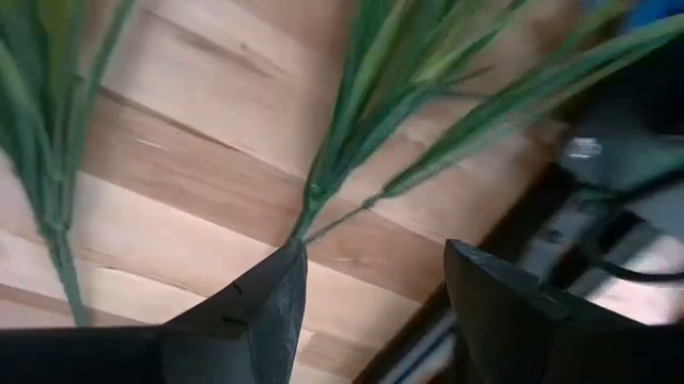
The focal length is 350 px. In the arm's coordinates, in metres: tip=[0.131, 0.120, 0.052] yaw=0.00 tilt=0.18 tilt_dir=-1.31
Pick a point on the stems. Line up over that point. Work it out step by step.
Stems: at (353, 128)
Where the gripper would land: (365, 164)
Gap right in the picture: about -0.007 m
Gap up in the picture: about 0.018 m
Picture right, in the arm's axes = (cos(yaw), sin(yaw)) = (cos(0.00), sin(0.00)) = (1.000, 0.000)
Picture up, in the arm's axes = (-sin(yaw), cos(yaw)) = (0.000, 1.000)
Move = gap right * picture right + gap up * picture up = -0.007 * (1.000, 0.000) + 0.018 * (0.000, 1.000) = (-0.007, 0.018) m
New position = tip + move = (0.131, 0.120) + (-0.007, 0.018) = (0.124, 0.138) m
Length of the move = sqrt((-0.007)^2 + 0.018^2) = 0.019 m
Lined up before moving (within 0.02 m)? 0.019 < 0.02, so yes
